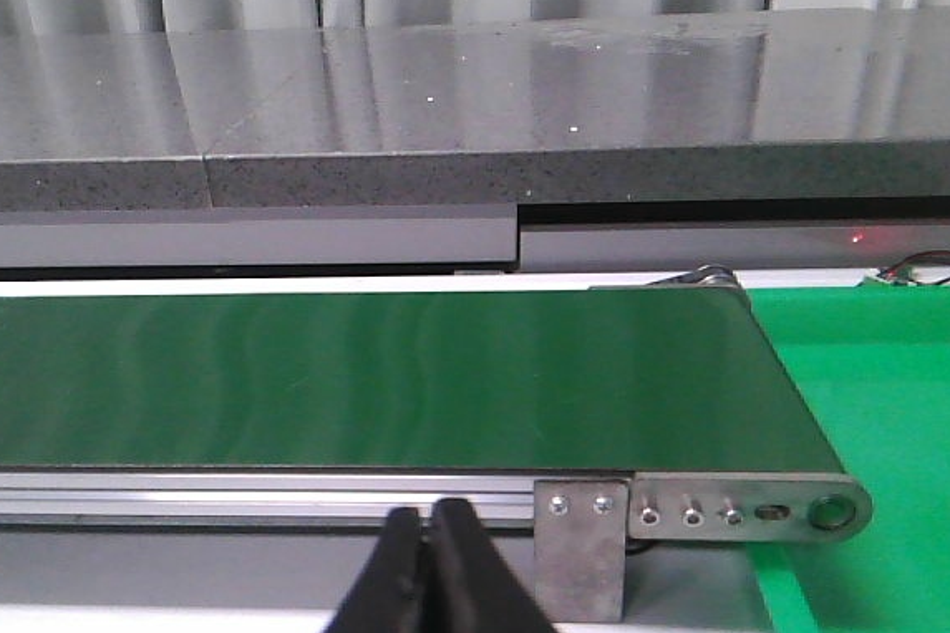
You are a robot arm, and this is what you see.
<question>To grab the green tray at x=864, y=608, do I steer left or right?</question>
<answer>Right.</answer>
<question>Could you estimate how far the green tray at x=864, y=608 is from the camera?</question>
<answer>12.4 inches.</answer>
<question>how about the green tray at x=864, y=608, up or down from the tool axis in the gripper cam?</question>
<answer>Down.</answer>
